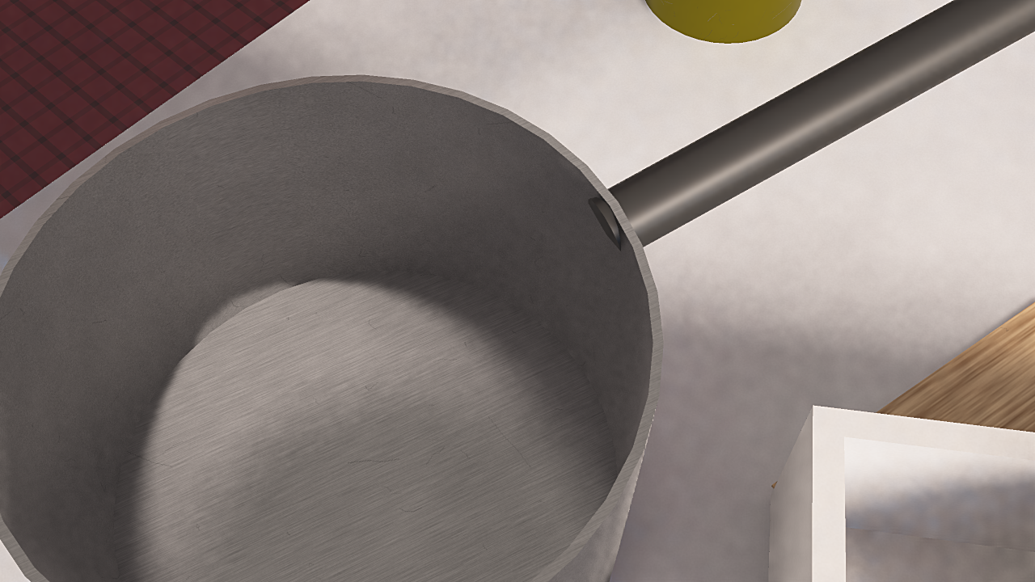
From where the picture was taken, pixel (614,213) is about 0.34 metres away.
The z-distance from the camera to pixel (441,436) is 0.43 metres.
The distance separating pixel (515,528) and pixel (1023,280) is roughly 0.24 metres.
